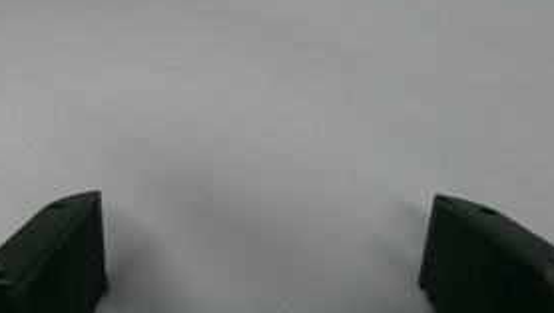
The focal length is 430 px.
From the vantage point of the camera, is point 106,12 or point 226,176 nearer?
point 226,176

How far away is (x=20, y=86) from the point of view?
0.117 m

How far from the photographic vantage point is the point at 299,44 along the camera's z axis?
0.458 ft

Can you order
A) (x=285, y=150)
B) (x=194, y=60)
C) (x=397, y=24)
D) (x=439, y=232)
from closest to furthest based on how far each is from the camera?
(x=439, y=232) → (x=285, y=150) → (x=194, y=60) → (x=397, y=24)

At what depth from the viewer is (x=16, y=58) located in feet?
0.408

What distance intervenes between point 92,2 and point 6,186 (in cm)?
7.8

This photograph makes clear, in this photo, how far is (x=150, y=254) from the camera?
0.091 metres

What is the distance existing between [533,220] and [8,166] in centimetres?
12.4

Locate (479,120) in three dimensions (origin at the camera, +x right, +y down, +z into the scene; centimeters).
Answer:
(5.3, -0.9, 12.4)

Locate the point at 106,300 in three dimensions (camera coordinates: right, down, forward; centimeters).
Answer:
(-3.5, 3.0, 8.5)

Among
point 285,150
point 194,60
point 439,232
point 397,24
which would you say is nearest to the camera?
point 439,232

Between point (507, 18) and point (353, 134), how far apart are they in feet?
0.262

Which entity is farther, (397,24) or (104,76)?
(397,24)

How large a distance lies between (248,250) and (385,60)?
0.076 meters

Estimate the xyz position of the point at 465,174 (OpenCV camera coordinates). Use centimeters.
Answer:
(4.5, 0.5, 11.2)

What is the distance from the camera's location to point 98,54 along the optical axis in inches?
5.08

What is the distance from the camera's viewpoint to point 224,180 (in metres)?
0.103

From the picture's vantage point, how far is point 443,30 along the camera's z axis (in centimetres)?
15.0

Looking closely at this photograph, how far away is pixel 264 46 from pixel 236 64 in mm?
12

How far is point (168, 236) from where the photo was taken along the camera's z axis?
3.69 inches

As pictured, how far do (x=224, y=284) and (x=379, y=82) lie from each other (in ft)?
0.246

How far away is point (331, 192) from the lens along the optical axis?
0.343ft
